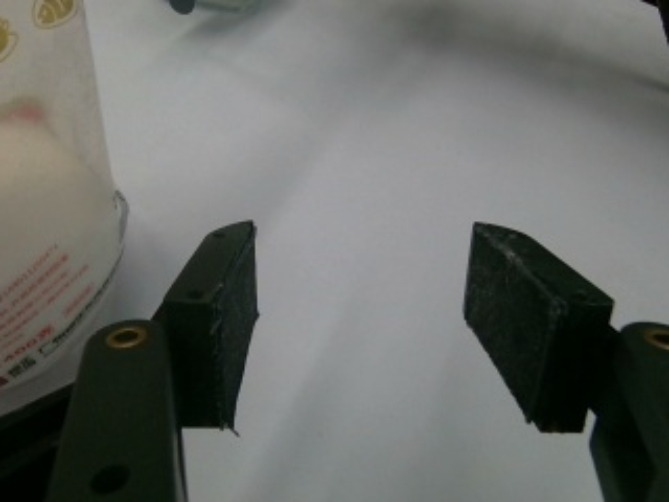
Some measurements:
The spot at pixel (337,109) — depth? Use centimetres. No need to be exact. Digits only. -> 28
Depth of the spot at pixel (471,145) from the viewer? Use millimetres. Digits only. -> 283
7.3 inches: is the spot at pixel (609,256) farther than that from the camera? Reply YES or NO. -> YES
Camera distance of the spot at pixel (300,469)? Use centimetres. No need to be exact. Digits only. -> 17
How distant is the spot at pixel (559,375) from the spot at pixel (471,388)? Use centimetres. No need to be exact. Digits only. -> 13
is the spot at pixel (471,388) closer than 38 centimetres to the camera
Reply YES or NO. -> YES
